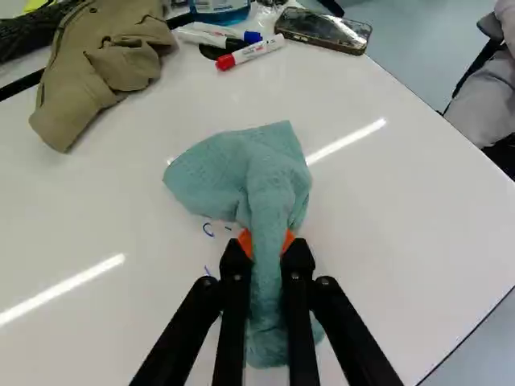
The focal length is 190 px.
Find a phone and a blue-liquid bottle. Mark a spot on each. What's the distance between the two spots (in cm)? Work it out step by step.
Phone: pixel (301, 24), depth ≈ 33.1 cm
Blue-liquid bottle: pixel (222, 12), depth ≈ 32.8 cm
Difference in the image plane ≈ 13.9 cm
Depth difference = 33.1 - 32.8 = 0.3 cm
Distance = √(difference in the image plane² + depth difference²) = √(13.9² + 0.3²) = 13.9 cm
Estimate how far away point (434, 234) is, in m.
0.21
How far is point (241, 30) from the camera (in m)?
0.34
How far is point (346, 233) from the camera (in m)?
0.21
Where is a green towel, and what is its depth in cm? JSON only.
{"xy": [247, 177], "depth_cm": 15.5}
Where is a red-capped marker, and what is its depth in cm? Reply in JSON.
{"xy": [226, 62], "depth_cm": 29.6}
